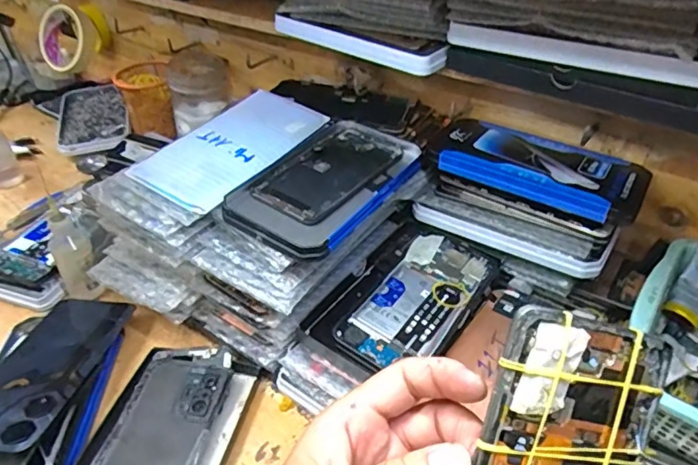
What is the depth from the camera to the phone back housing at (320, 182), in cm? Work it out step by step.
Opposite edges: (258, 239), (399, 138)
Real size across the line of sight ≈ 14.7 cm
Size in pixels = sqrt((399 - 258)^2 + (239 - 138)^2) = 173 px
Focal length ≈ 540 px
Distance = focal length * real size / size in pixels = 540 * 14.7 / 173 = 45.9 cm
